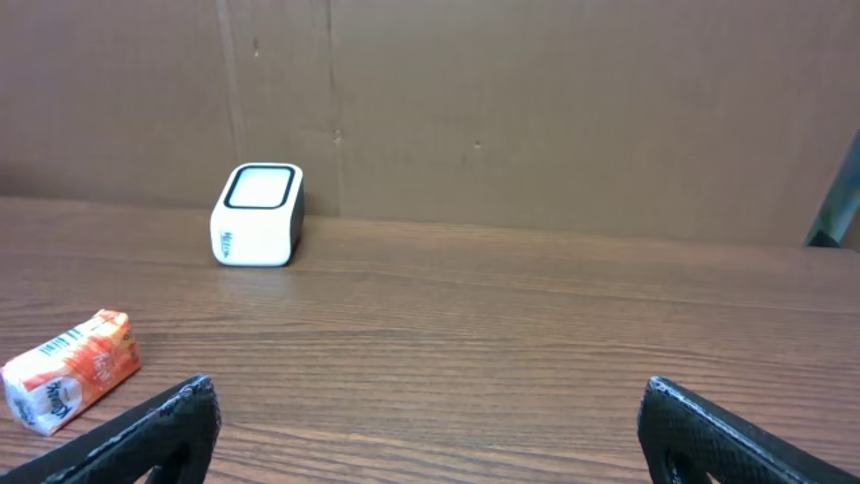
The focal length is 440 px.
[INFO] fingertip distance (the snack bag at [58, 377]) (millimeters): 316
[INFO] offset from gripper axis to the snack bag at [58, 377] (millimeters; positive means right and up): [-246, -131]
